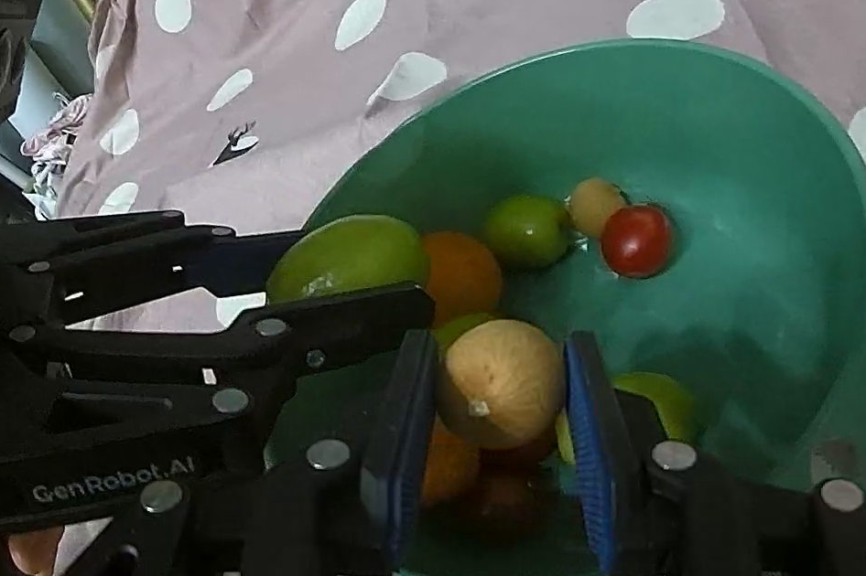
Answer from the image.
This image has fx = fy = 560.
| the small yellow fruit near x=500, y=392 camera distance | 4.0 inches. |
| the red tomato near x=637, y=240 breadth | 1.1 inches. |
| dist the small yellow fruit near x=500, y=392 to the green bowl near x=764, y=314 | 5.1 inches. |
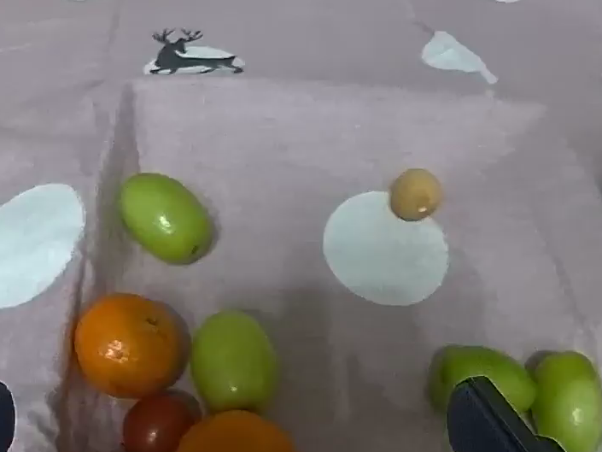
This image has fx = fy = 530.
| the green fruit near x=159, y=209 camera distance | 9.6 inches. |
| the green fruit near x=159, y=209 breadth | 1.4 inches. |
